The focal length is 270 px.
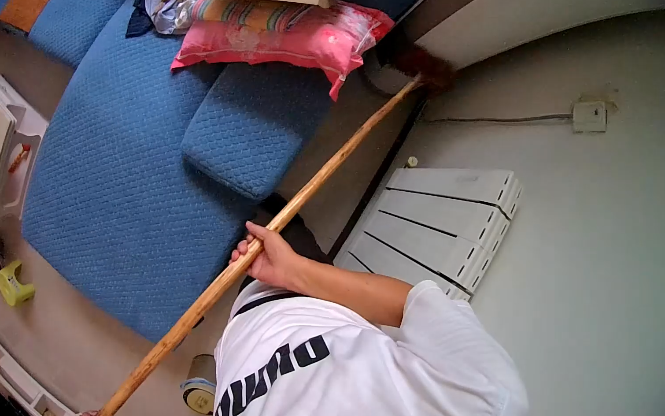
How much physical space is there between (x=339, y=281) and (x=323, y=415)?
0.243m

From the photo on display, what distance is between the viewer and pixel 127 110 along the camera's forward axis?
0.739 meters

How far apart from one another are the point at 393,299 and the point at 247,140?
0.637 metres

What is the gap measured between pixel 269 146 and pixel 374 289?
57.4 centimetres

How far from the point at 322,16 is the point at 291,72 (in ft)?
0.785

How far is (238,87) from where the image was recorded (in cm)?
77.5

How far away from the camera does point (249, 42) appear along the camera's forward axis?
0.668 meters

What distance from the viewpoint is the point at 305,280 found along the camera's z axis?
1.417ft

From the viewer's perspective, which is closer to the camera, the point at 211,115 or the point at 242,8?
the point at 242,8

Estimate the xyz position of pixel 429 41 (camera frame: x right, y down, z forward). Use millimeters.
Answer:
(368, -619, 823)

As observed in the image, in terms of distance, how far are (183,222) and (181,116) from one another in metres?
0.371

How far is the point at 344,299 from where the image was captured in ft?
1.368

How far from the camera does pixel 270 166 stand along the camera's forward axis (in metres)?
0.827

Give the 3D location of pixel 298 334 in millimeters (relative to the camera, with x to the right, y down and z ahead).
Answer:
(-42, 161, 317)

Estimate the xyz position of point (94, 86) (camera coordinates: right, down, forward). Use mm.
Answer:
(-942, -495, 679)

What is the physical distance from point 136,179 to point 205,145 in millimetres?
320

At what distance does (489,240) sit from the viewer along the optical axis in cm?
50.2

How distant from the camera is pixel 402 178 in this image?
3.050 feet

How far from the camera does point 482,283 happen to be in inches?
20.24

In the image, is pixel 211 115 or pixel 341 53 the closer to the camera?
pixel 341 53
